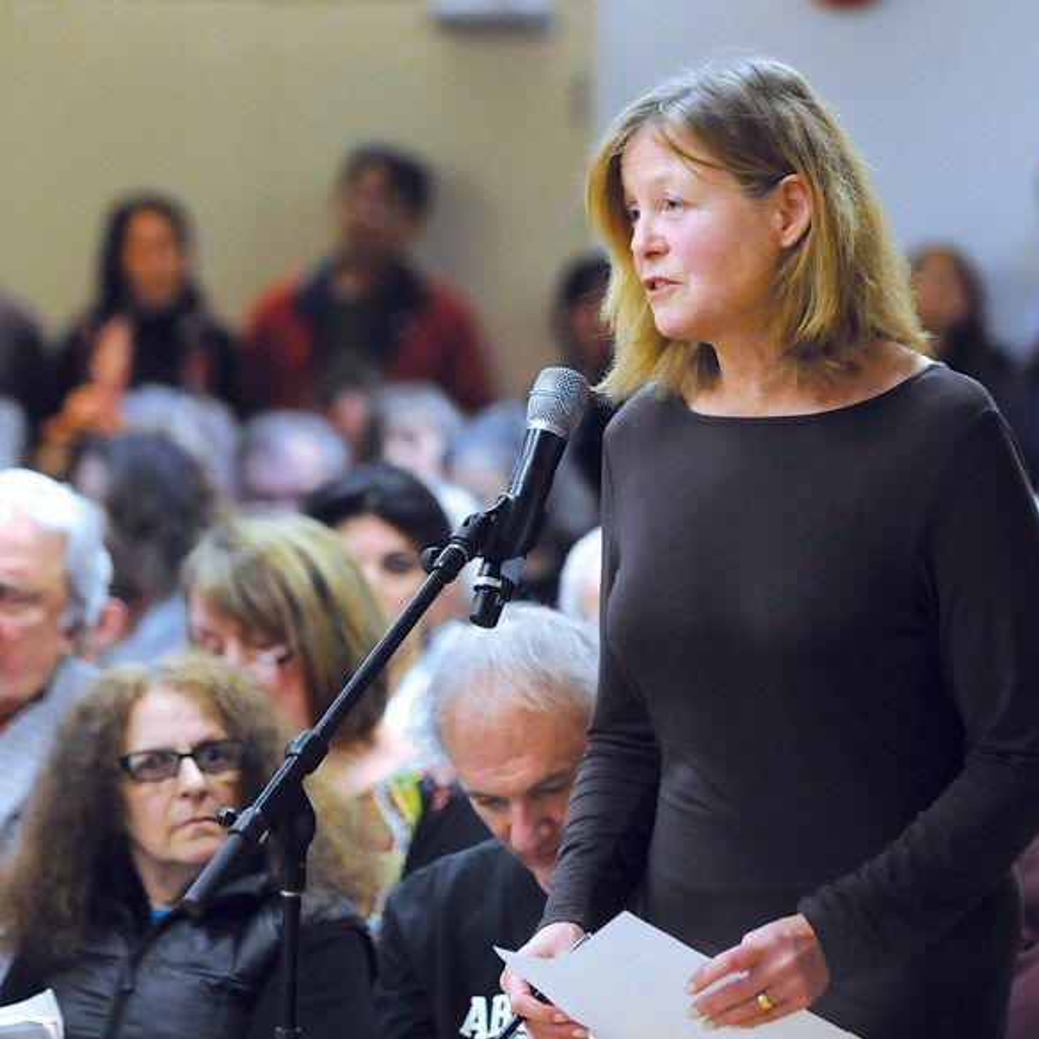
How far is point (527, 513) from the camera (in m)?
4.56
